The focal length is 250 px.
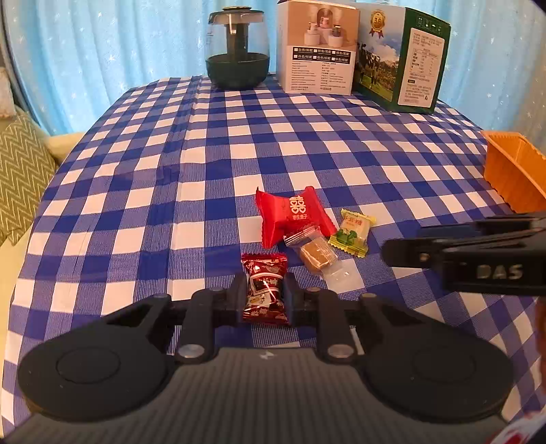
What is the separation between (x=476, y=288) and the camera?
0.083 m

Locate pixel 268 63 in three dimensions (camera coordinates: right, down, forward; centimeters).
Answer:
(0.4, -29.6, 43.0)

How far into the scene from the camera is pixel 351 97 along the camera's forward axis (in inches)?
16.81

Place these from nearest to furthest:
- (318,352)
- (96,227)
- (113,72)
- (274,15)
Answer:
(318,352) → (96,227) → (274,15) → (113,72)

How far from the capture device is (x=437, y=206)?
226 mm

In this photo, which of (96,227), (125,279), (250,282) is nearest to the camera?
(250,282)

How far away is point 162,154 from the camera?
10.76 inches

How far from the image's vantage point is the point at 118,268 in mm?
171

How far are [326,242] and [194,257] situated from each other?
0.318 ft

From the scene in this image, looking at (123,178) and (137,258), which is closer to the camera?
(137,258)

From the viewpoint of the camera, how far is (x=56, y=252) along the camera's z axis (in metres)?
0.173

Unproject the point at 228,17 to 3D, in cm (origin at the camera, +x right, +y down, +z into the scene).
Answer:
(-6.7, -35.2, 34.7)

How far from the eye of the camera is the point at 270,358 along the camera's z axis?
0.190 ft

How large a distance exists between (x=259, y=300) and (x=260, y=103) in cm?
33.5

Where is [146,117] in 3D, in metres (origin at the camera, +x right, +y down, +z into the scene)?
(-0.192, -0.158, 0.355)

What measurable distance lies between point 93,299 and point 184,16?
0.755 m

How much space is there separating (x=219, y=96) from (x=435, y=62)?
404 millimetres

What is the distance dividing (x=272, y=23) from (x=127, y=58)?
484 mm

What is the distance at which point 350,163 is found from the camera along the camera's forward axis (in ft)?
0.878

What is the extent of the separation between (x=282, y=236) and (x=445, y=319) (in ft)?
0.466

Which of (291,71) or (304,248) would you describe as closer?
(304,248)

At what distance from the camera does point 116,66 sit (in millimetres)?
642

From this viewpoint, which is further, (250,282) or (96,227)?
(96,227)
